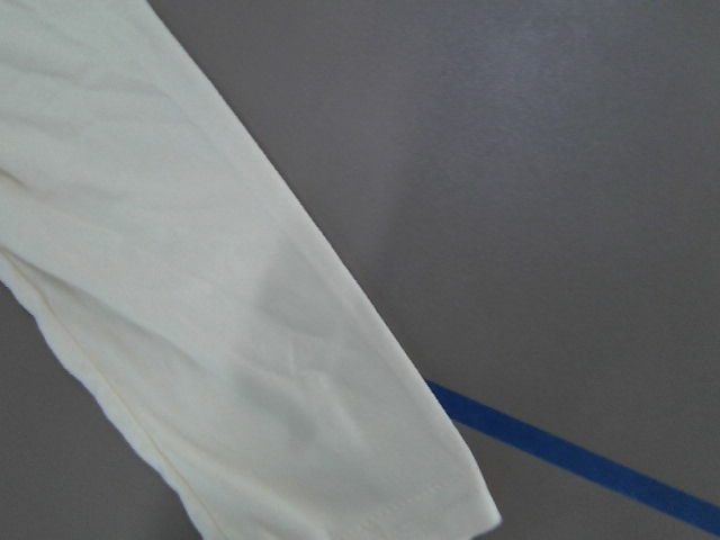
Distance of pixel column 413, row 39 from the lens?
Roughly 8.3 in.

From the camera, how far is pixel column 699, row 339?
It's roughly 7.6 in from the lens.

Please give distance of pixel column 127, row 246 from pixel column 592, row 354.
Roughly 7.3 in.

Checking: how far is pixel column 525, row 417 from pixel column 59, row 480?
Around 7.2 in.

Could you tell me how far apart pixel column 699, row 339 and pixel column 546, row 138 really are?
Just about 3.7 in.

